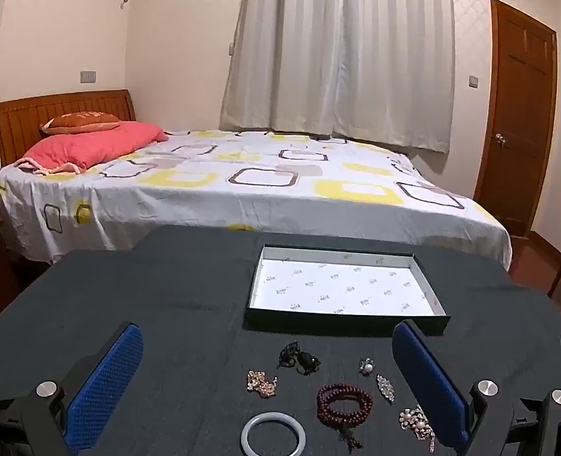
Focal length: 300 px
Kindly provide the distance between the bed at pixel (238, 187) and the pearl brooch at pixel (415, 419). I need it in cm. Number only. 74.8
Between the bed at pixel (238, 187) and the pearl brooch at pixel (415, 419), what's closest to the camera? pearl brooch
How far off is the empty shallow box at pixel (344, 289) from whoever took this picture (cm)? Number only. 54.2
Is the spot at pixel (362, 380) more remote from the camera than the spot at pixel (267, 58)? Answer yes or no. no
Compute the depth of the spot at pixel (260, 198) in camera coordinates. I need it in cm. Number only. 81.6
How far apart are the empty shallow box at pixel (344, 289) and the spot at pixel (231, 12) in real space, point to point (cm)? Number only. 218.9
The spot at pixel (231, 12) closer than 80cm to the lens? Answer yes or no. no
